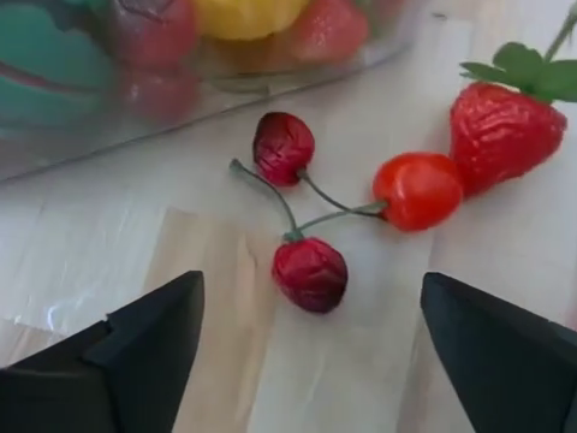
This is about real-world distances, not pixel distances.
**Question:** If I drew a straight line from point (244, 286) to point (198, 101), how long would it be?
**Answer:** 0.062 metres

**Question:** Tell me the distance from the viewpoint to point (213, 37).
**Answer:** 0.114 metres

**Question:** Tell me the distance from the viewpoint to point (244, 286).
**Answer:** 0.123 metres

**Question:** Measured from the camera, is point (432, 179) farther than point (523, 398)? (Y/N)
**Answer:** Y

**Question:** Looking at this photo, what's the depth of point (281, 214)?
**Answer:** 0.127 metres

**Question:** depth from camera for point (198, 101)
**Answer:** 0.128 metres

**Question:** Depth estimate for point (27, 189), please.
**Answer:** 0.129 metres

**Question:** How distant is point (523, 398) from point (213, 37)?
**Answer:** 0.115 metres

